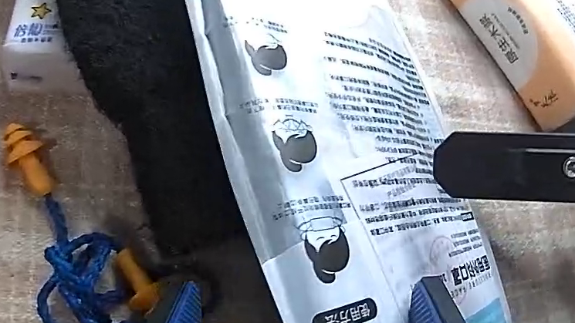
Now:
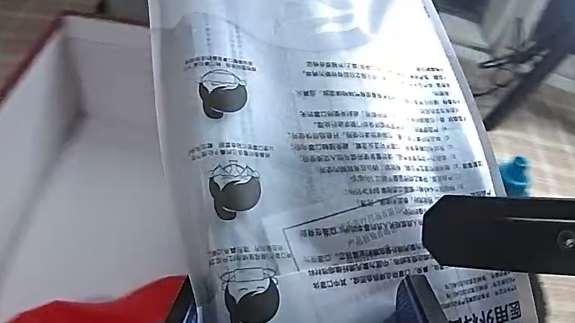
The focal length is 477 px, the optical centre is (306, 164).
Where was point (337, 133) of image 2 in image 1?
moved
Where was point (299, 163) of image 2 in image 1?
moved
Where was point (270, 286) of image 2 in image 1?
moved
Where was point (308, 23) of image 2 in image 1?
moved
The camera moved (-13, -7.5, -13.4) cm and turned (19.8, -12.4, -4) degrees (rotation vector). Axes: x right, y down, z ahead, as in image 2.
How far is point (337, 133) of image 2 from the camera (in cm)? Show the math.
Match in image 1: it moved, so can't triangulate
Estimated depth ≈ 11.9 cm
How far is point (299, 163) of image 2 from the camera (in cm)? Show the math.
Match in image 1: it moved, so can't triangulate
Estimated depth ≈ 11.2 cm
